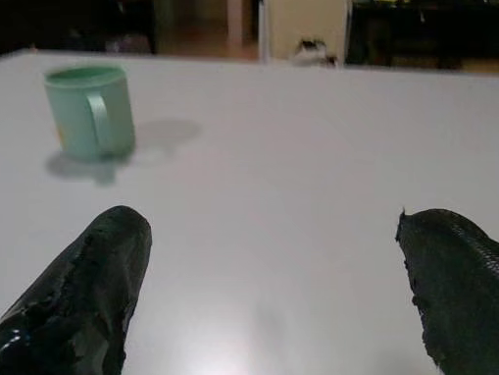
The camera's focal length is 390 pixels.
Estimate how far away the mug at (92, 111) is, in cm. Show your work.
True size ≈ 7.2 cm
Edge pixels: (53, 118), (131, 106)
Apparent size = √((131 − 53)² + (118 − 106)²) = 79 px
Distance from the camera = focal length × true size / apparent size = 390 × 7.2 / 79 = 35.5 cm
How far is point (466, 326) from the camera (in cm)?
7.3
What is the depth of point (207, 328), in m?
0.217
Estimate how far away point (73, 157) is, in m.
0.392
